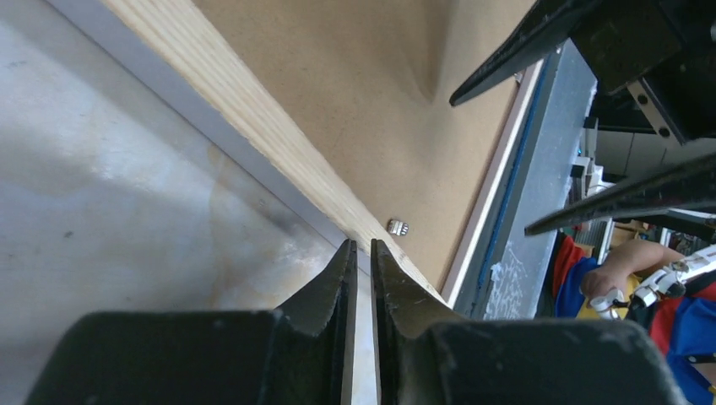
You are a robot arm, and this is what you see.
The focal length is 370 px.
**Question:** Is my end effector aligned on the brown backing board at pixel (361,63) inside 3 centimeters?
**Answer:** no

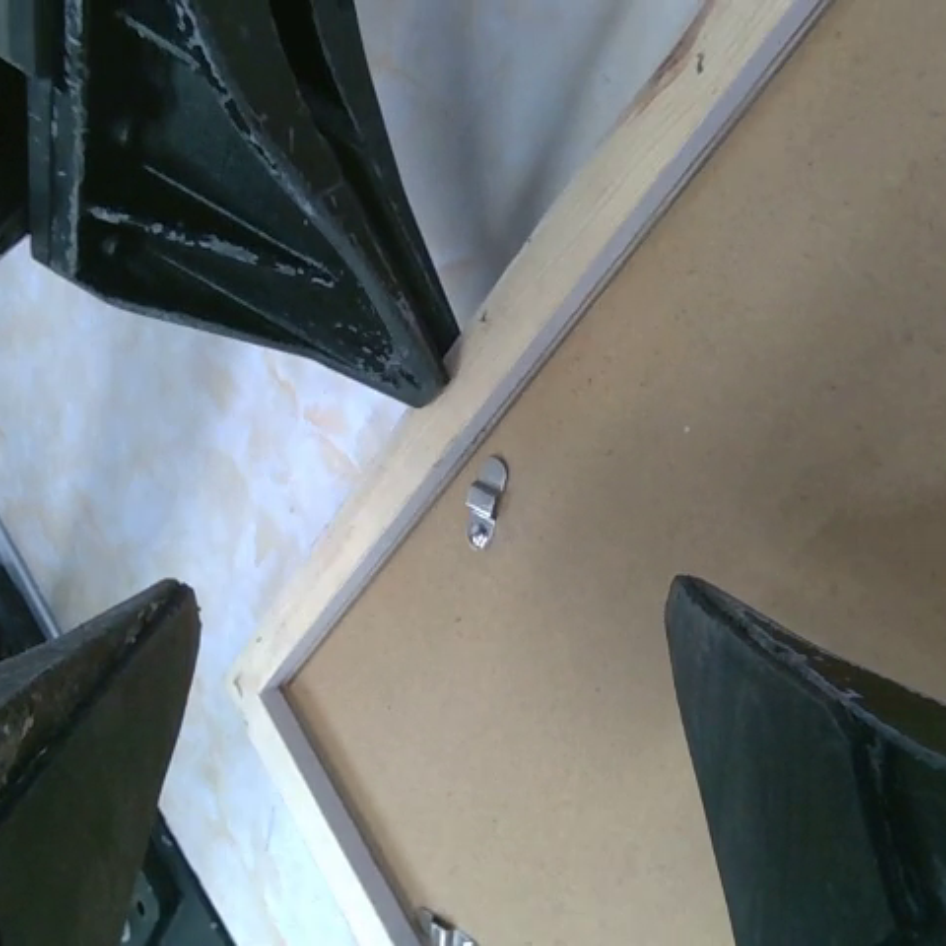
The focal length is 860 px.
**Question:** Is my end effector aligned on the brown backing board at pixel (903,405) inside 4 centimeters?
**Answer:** no

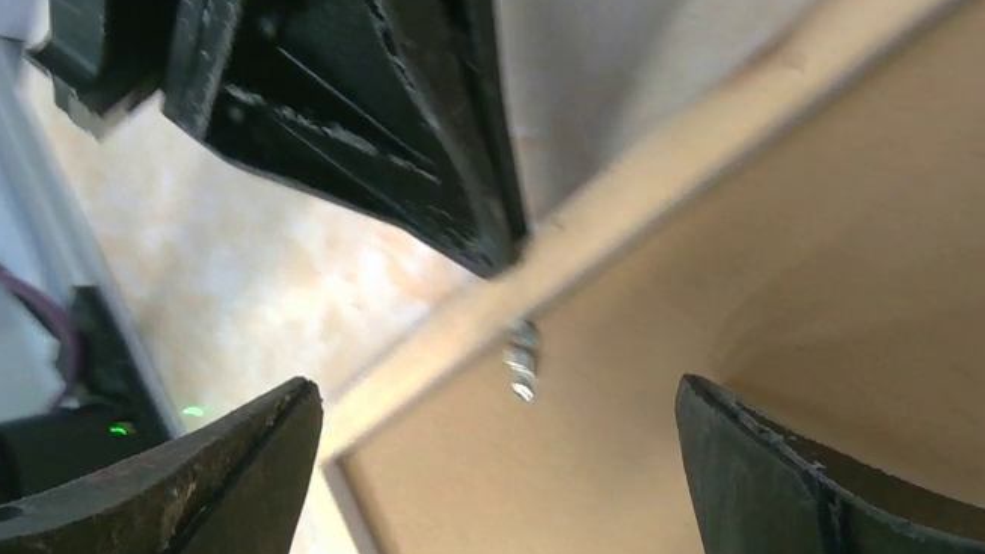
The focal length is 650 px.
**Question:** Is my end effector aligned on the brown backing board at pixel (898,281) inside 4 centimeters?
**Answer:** no

